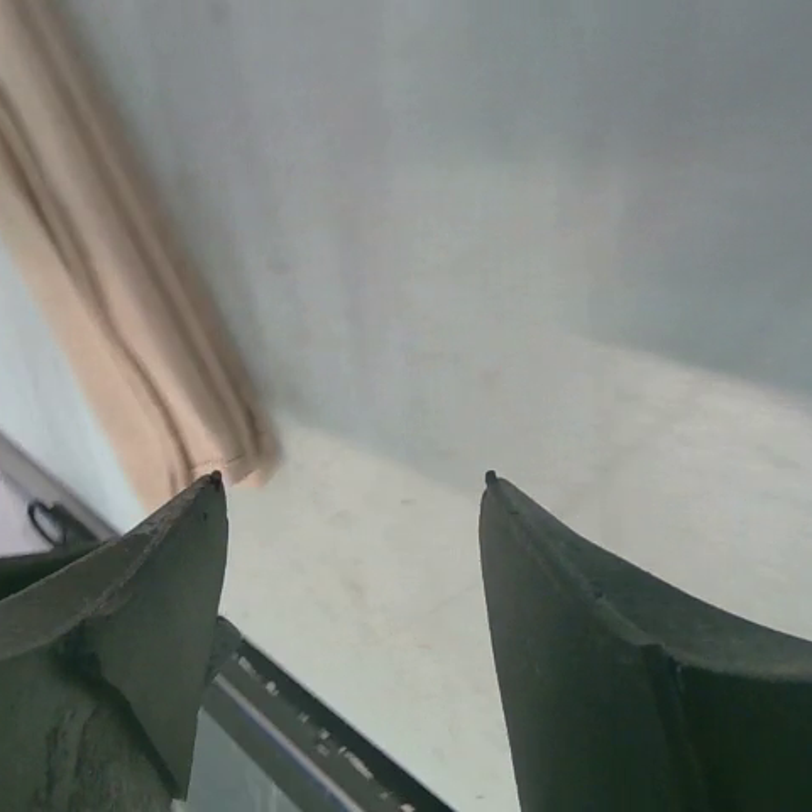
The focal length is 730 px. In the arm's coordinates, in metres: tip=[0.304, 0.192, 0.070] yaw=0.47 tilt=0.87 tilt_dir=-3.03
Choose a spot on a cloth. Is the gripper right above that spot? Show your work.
Cloth: at (41, 161)
Where the gripper would land: (527, 382)
Offset right in the picture ~ -0.245 m
Offset up in the picture ~ 0.003 m
Picture right, in the arm's axes = (cos(yaw), sin(yaw)) = (cos(0.47), sin(0.47)) = (0.892, 0.453)
Picture up, in the arm's axes = (-sin(yaw), cos(yaw)) = (-0.453, 0.892)
Move = offset right * picture right + offset up * picture up = -0.245 * (0.892, 0.453) + 0.003 * (-0.453, 0.892) = (-0.220, -0.108) m
Target = tip + move = (0.304, 0.192) + (-0.220, -0.108) = (0.084, 0.084) m
Distance to move = sqrt((-0.220)**2 + (-0.108)**2) = 0.245 m
Lined up (within 0.02 m)? 0.245 >= 0.02, so no
